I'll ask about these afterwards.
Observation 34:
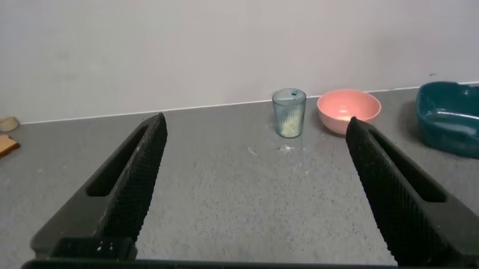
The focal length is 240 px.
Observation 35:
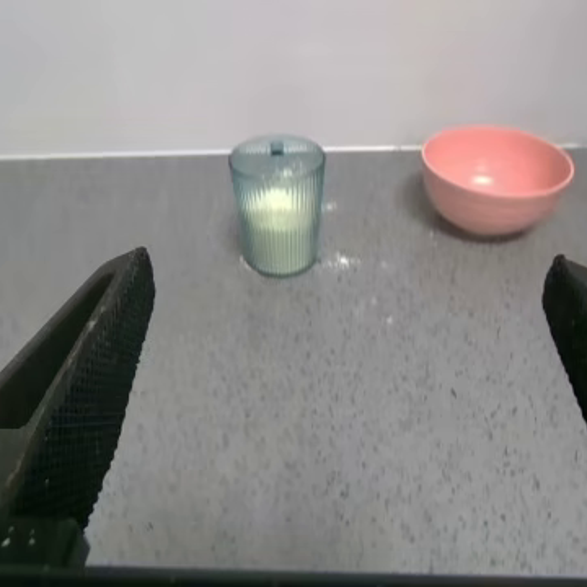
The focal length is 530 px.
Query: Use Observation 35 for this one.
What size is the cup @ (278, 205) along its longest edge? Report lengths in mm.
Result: 133mm
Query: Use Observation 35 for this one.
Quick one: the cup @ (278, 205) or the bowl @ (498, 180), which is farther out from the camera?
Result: The bowl
